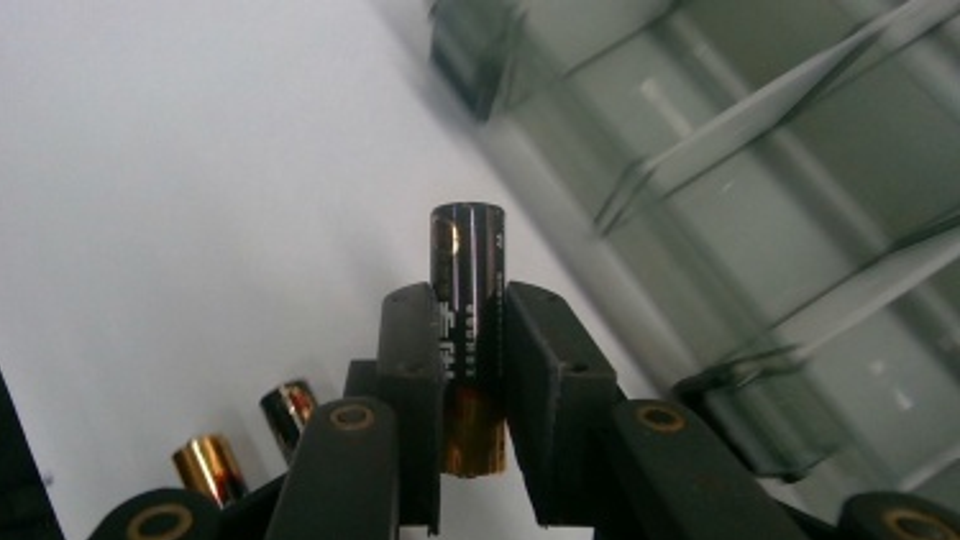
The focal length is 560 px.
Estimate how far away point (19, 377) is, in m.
0.164
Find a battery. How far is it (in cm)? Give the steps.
Location: (467, 223)
Edges: (467, 203), (467, 477)
Apparent size = 477 − 203 = 274 px
True size ≈ 4.8 cm
Depth = focal length × true size / apparent size = 560 × 4.8 / 274 = 9.8 cm
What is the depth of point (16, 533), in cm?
15.6
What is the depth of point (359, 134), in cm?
17.4
